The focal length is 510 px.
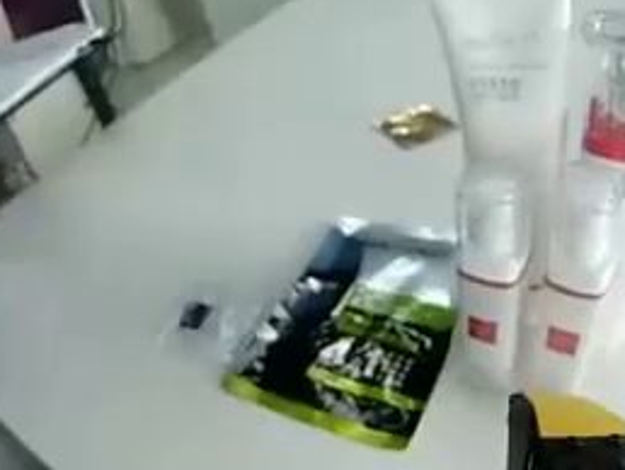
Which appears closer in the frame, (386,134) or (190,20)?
(386,134)

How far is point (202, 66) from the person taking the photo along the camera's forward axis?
809 mm

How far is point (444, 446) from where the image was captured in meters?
0.23

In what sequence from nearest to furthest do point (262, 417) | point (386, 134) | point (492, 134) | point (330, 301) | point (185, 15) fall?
point (492, 134)
point (262, 417)
point (330, 301)
point (386, 134)
point (185, 15)

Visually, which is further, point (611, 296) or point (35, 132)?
point (35, 132)

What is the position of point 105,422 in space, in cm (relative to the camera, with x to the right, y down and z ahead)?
(-12.2, 11.9, 28.3)

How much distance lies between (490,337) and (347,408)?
0.09 m

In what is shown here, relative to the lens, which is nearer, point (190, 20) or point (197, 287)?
point (197, 287)

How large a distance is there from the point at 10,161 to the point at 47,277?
1438 mm

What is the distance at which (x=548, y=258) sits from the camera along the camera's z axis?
0.18 m

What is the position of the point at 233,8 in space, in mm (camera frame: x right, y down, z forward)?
(-418, -1289, 2702)

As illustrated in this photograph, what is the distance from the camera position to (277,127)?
551 millimetres

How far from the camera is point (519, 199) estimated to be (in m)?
0.19

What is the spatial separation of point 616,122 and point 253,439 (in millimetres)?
228

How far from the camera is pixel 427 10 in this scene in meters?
0.76

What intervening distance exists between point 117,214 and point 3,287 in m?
0.14

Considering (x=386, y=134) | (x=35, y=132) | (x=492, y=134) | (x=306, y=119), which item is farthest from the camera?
(x=35, y=132)

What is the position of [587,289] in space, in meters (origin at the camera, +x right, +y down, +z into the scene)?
(0.107, 0.023, 0.178)

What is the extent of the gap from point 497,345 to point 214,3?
9.664 feet

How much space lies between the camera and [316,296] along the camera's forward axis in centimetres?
32.8

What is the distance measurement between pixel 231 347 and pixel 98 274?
16.7 cm

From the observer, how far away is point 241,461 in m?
0.25

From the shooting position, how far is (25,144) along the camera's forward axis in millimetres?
1559
